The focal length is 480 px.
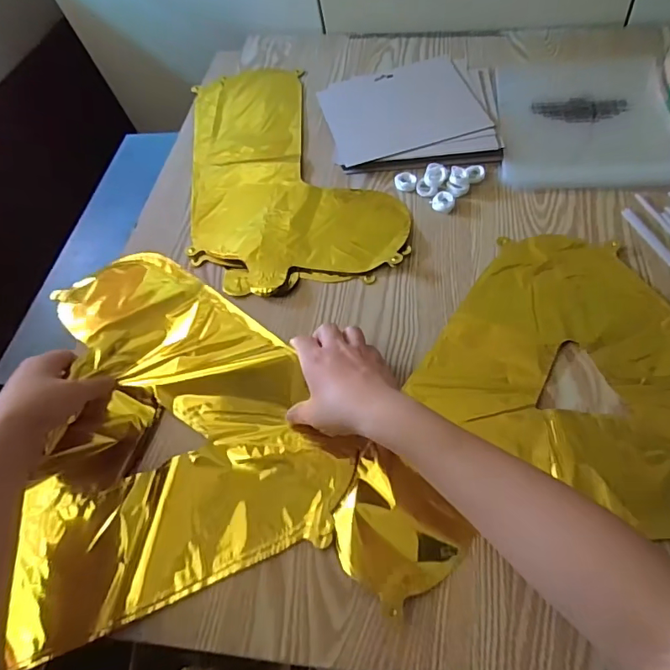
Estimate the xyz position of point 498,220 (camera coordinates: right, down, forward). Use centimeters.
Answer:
(18.2, -12.7, 50.9)

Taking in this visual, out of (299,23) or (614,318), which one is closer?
(614,318)

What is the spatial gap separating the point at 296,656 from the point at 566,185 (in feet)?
1.697

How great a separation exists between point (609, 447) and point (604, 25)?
692 mm

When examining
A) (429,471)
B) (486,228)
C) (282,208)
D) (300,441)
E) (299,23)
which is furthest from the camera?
(299,23)

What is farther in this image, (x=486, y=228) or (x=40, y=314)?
(x=40, y=314)

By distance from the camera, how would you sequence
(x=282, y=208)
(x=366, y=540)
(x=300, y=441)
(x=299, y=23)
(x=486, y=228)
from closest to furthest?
1. (x=366, y=540)
2. (x=300, y=441)
3. (x=486, y=228)
4. (x=282, y=208)
5. (x=299, y=23)

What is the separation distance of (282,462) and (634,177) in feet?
1.587

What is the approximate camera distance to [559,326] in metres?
0.430

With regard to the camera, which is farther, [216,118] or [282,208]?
[216,118]

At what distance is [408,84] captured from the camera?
0.628 m

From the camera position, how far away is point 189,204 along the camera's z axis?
599 millimetres

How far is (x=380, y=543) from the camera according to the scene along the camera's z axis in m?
0.370

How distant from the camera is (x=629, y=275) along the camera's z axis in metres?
0.447

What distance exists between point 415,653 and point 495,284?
0.314 m

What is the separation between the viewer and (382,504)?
1.257 feet

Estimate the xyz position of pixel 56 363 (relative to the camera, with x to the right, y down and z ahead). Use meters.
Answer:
(-0.246, 0.023, 0.453)

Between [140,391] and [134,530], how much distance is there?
119mm

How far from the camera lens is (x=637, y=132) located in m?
0.535

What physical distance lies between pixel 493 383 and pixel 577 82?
0.465 metres

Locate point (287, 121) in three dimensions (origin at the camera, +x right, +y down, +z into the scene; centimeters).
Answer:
(-6.5, -30.0, 65.8)

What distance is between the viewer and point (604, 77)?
601 millimetres

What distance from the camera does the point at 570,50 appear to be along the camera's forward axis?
65.6cm
